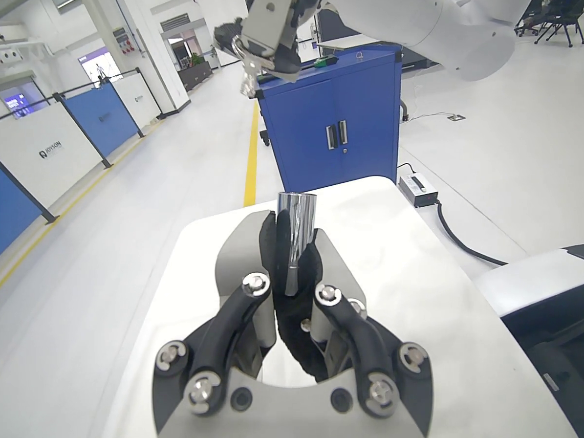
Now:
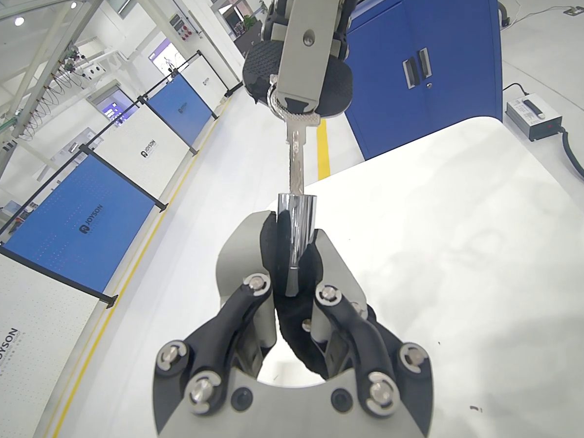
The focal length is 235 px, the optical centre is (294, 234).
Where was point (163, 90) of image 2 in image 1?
[86, 94]
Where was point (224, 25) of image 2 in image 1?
[171, 54]
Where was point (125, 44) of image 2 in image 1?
[55, 39]
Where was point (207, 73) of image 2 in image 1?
[142, 91]
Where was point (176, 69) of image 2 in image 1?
[107, 78]
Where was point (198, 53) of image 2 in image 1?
[137, 69]
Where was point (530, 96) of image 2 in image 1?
[416, 174]
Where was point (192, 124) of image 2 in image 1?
[112, 136]
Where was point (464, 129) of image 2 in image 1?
[367, 182]
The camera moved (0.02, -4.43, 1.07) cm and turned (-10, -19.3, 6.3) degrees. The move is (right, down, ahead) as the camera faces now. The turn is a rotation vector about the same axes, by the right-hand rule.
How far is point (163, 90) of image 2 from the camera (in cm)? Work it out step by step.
In image 1: (86, 94)
Lens distortion: too large to triangulate
Depth ≈ 380.3 cm
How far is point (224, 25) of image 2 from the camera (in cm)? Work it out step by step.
In image 1: (171, 54)
Lens distortion: too large to triangulate
Depth ≈ 540.1 cm
